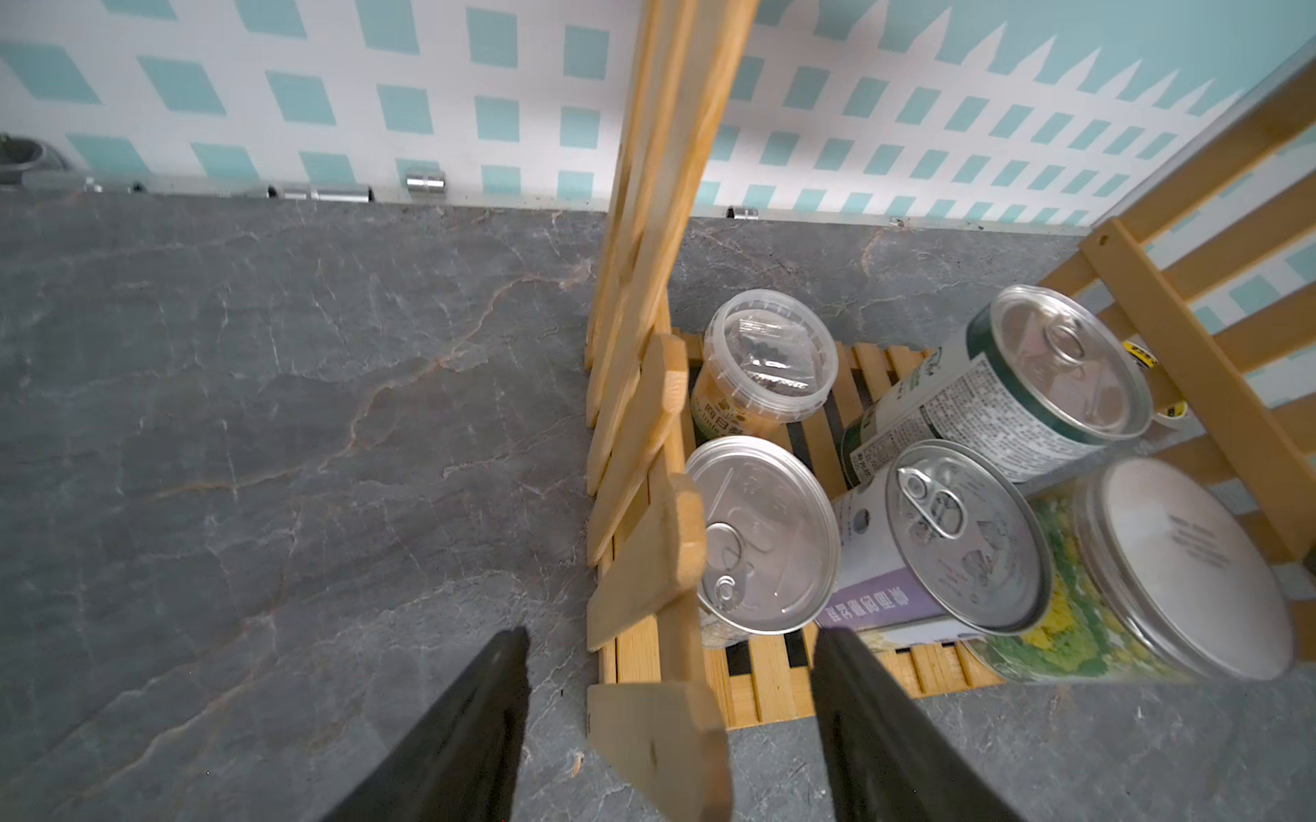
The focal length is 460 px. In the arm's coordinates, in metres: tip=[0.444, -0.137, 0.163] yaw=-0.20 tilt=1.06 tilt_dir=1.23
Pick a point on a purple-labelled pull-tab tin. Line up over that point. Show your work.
Purple-labelled pull-tab tin: at (973, 533)
Going straight down, the gripper lands at: (590, 691)
Offset right in the picture ≈ 0.144 m
Offset up in the picture ≈ 0.050 m
Picture right, in the arm's axes = (cos(yaw), sin(yaw)) = (cos(-0.20), sin(-0.20)) = (0.980, -0.199)
Picture up, in the arm's axes = (-sin(yaw), cos(yaw)) = (0.199, 0.980)
Move = offset right · picture right + offset up · picture up = 0.144 · (0.980, -0.199) + 0.050 · (0.199, 0.980) = (0.151, 0.020) m
Goal = tip + move = (0.444, -0.137) + (0.151, 0.020) = (0.595, -0.117) m
Length of the move = √(0.151² + 0.020²) = 0.152 m
Already lined up (within 0.02 m)? 0.152 ≥ 0.02, so no
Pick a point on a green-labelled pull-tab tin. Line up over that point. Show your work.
Green-labelled pull-tab tin: at (1069, 363)
Going straight down, the gripper lands at: (590, 691)
Offset right in the picture ≈ 0.185 m
Offset up in the picture ≈ 0.110 m
Picture right, in the arm's axes = (cos(yaw), sin(yaw)) = (cos(-0.20), sin(-0.20)) = (0.980, -0.199)
Picture up, in the arm's axes = (-sin(yaw), cos(yaw)) = (0.199, 0.980)
Move = offset right · picture right + offset up · picture up = 0.185 · (0.980, -0.199) + 0.110 · (0.199, 0.980) = (0.203, 0.071) m
Goal = tip + move = (0.444, -0.137) + (0.203, 0.071) = (0.647, -0.066) m
Length of the move = √(0.203² + 0.071²) = 0.215 m
Already lined up (within 0.02 m)? 0.215 ≥ 0.02, so no
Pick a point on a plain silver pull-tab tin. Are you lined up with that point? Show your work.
Plain silver pull-tab tin: at (767, 533)
Going straight down, the gripper lands at: (590, 691)
Offset right in the picture ≈ 0.059 m
Offset up in the picture ≈ 0.049 m
Picture right, in the arm's axes = (cos(yaw), sin(yaw)) = (cos(-0.20), sin(-0.20)) = (0.980, -0.199)
Picture up, in the arm's axes = (-sin(yaw), cos(yaw)) = (0.199, 0.980)
Move = offset right · picture right + offset up · picture up = 0.059 · (0.980, -0.199) + 0.049 · (0.199, 0.980) = (0.068, 0.036) m
Goal = tip + move = (0.444, -0.137) + (0.068, 0.036) = (0.512, -0.101) m
Length of the move = √(0.068² + 0.036²) = 0.077 m
Lined up (within 0.02 m)? 0.077 ≥ 0.02, so no
